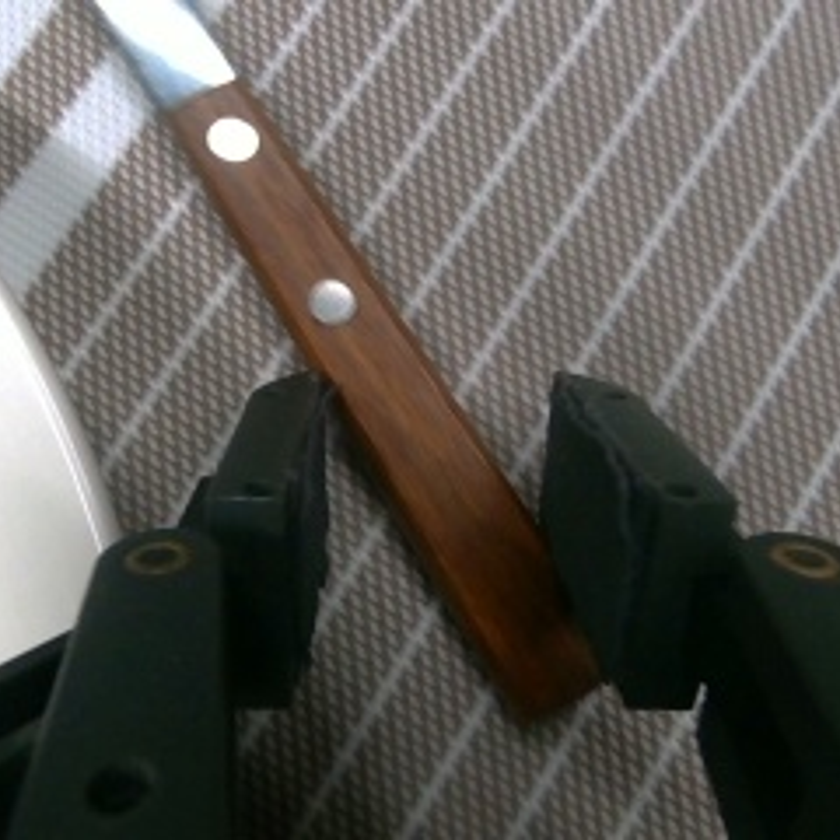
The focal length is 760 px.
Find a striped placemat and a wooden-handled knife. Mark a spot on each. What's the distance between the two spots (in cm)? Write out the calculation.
Striped placemat: pixel (747, 204), depth ≈ 11.4 cm
Wooden-handled knife: pixel (463, 516), depth ≈ 9.3 cm
Difference across the image ≈ 6.3 cm
Depth difference = 11.4 − 9.3 = 2.1 cm
Straight-line distance = √(difference across the image² + depth difference²) = √(6.3² + 2.1²) = 6.6 cm
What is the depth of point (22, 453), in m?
0.074
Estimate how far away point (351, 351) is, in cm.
9.7
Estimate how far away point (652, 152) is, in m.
0.114
